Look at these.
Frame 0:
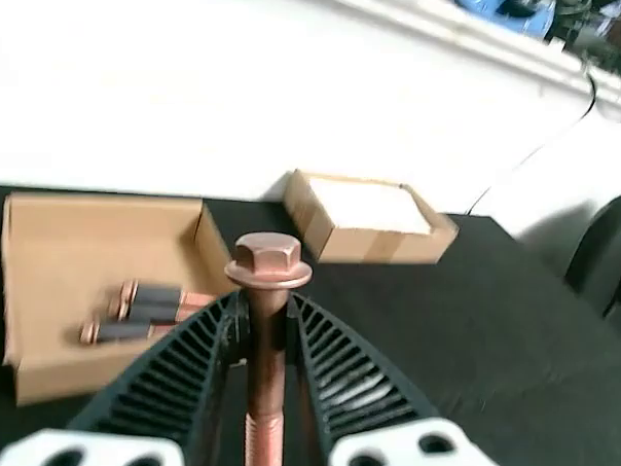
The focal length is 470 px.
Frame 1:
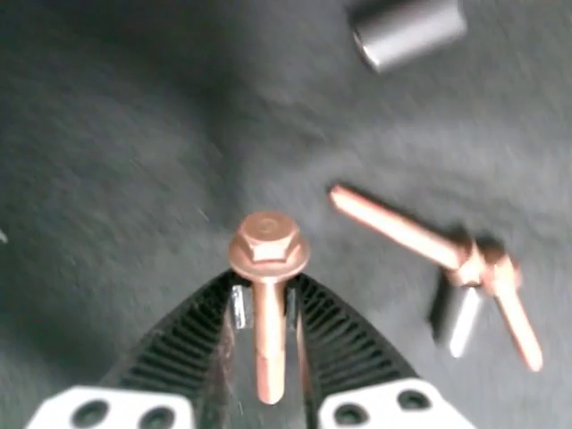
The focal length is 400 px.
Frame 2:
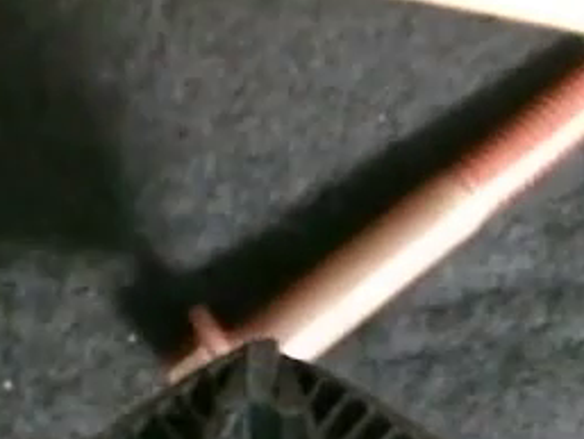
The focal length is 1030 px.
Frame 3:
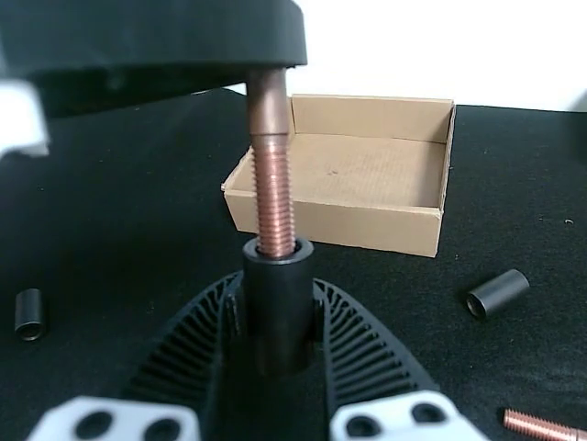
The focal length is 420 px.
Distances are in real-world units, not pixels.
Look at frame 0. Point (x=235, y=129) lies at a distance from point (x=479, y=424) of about 346mm.
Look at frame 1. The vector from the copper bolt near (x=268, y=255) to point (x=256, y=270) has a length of 6mm.
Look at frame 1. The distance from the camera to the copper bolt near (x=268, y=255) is 111mm.
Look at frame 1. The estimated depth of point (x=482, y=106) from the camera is 174mm.
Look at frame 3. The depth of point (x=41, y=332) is 277mm.
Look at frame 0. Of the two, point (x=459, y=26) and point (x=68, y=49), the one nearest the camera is point (x=68, y=49).
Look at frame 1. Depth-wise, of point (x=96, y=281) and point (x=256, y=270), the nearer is point (x=256, y=270).
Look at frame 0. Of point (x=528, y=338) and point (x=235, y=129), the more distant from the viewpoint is point (x=528, y=338).
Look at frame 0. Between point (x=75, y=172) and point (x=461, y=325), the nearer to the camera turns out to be point (x=75, y=172).
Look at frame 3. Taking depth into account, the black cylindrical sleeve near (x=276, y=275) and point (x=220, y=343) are 22mm apart.
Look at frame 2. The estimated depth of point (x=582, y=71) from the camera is 129mm.
